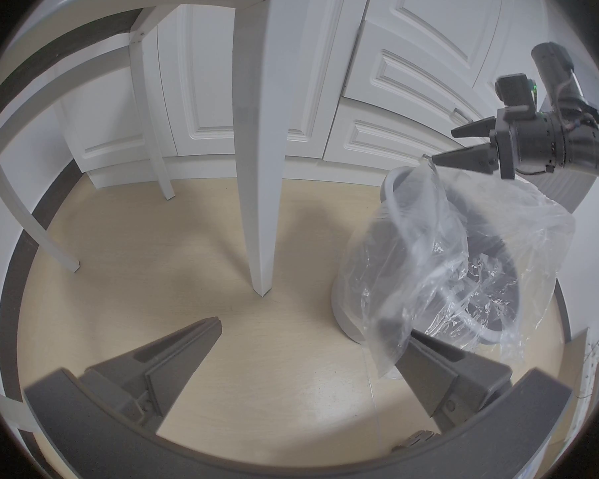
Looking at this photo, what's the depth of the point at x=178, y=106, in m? The depth is 0.273m.
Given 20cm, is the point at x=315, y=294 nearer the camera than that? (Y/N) N
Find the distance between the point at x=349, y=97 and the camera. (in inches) It's about 12.3in away.
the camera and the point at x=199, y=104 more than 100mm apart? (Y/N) Y
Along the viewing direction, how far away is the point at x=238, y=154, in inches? Estimated at 4.0in.
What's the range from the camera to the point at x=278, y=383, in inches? It's about 8.9in away.
